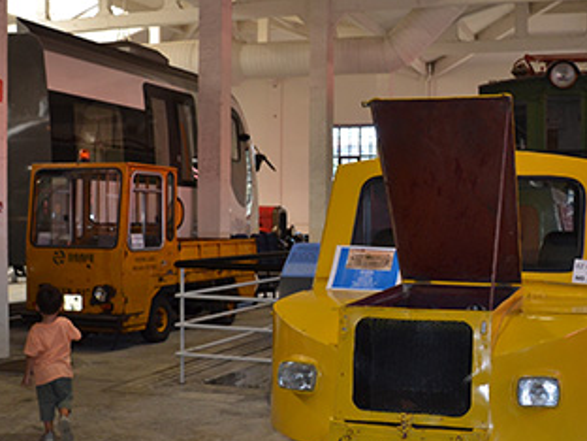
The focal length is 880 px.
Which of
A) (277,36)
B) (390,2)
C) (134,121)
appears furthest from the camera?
(277,36)

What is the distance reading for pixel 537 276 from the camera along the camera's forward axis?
4.93 meters

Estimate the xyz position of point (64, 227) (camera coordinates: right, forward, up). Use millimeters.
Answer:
(-2668, 10654, -87)

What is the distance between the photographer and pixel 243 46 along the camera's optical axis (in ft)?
75.5

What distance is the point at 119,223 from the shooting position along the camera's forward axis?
33.0 ft

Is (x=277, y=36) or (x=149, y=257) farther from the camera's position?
(x=277, y=36)

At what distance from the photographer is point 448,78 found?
3116 cm

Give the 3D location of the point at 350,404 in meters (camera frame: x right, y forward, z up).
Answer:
(0.26, 4.01, -0.84)

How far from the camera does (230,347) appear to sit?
10428mm

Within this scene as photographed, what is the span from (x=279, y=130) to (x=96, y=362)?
77.9 feet

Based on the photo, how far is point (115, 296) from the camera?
1007 cm

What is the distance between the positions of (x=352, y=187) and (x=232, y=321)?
736 cm

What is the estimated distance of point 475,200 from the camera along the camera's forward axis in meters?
4.30

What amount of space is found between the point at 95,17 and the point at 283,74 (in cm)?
471

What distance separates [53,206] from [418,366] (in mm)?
7605

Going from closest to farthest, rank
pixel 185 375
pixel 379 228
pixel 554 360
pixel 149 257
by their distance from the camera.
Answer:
1. pixel 554 360
2. pixel 379 228
3. pixel 185 375
4. pixel 149 257

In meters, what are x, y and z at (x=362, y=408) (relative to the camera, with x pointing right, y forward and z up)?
(0.32, 4.00, -0.86)

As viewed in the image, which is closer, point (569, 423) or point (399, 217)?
point (569, 423)

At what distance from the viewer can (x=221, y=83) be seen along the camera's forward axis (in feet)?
46.3

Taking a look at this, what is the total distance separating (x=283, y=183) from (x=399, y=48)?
1225 cm

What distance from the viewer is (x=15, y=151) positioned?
1282cm

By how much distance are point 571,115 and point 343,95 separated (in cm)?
2090

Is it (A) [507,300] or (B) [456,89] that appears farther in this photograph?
(B) [456,89]
